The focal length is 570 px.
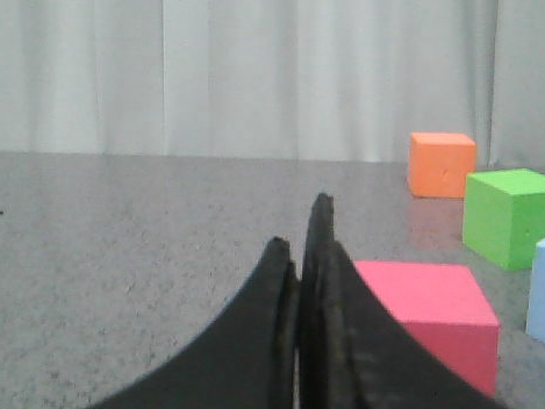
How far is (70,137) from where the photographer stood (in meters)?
0.803

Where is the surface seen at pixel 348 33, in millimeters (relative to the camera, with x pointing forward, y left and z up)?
(734, -100, 227)

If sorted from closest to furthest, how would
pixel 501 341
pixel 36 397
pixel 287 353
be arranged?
pixel 287 353 < pixel 36 397 < pixel 501 341

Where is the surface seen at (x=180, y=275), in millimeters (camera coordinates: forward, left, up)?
(432, 67, -52)

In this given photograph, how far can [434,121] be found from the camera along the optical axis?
0.750 m

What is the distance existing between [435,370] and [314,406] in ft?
0.073

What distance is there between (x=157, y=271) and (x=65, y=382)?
5.29 inches

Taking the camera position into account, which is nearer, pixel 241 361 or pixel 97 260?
pixel 241 361

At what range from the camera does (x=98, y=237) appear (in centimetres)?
50.5

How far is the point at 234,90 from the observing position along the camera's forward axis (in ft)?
2.494

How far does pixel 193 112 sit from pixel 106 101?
0.388 ft

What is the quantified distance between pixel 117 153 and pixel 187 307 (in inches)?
18.36

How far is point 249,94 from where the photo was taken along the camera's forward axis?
0.761 metres

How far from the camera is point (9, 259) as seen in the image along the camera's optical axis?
0.462 m

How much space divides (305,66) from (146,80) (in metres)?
0.213

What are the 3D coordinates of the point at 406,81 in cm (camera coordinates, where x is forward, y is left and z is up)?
(73.7, -17.7, 16.2)

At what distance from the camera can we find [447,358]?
25.0 cm

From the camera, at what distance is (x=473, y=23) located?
0.713m

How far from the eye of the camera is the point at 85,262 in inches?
18.00

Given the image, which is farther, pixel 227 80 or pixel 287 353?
pixel 227 80

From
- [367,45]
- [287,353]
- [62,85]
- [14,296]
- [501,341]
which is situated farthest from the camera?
[62,85]

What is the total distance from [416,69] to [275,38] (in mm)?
191

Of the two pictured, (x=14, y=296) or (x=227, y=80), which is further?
(x=227, y=80)
